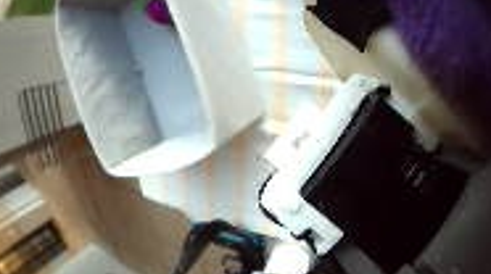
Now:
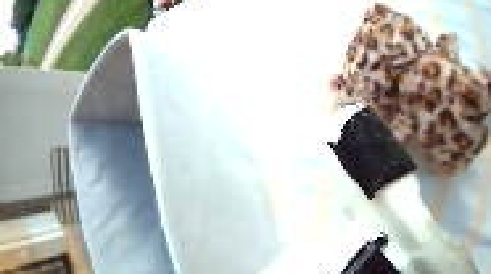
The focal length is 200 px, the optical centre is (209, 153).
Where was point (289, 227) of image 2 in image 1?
[258, 50]
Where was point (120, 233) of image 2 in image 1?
[108, 97]
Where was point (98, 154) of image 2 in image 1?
[81, 31]
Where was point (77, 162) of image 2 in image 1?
[64, 38]
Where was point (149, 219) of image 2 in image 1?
[135, 87]
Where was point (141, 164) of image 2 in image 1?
[120, 42]
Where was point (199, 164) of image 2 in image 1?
out of view
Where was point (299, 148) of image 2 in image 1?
out of view
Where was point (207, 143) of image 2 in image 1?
out of view
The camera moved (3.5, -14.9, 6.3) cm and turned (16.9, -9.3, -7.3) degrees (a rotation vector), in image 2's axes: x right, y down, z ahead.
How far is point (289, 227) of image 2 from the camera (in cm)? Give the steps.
Same point in image 1: (258, 50)
Lens distortion: too large to triangulate
Depth ≈ 23.1 cm
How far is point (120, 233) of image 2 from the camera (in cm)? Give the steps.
Same point in image 1: (108, 97)
Lens distortion: too large to triangulate
Depth ≈ 31.0 cm
